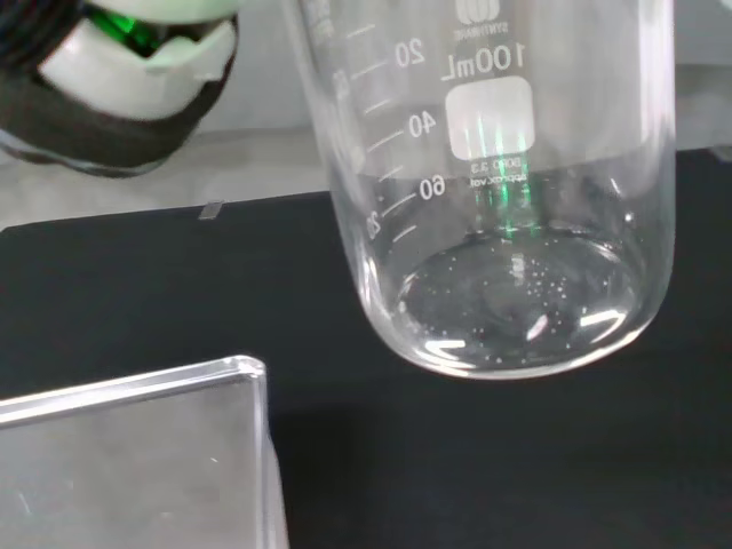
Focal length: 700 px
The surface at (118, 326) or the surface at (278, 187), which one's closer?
That would be the surface at (118, 326).
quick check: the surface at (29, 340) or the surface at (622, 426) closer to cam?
The surface at (622, 426) is closer to the camera.
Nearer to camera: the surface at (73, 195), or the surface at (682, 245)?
Pretty sure it's the surface at (682, 245).
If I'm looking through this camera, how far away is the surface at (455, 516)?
Maybe 0.354 m.
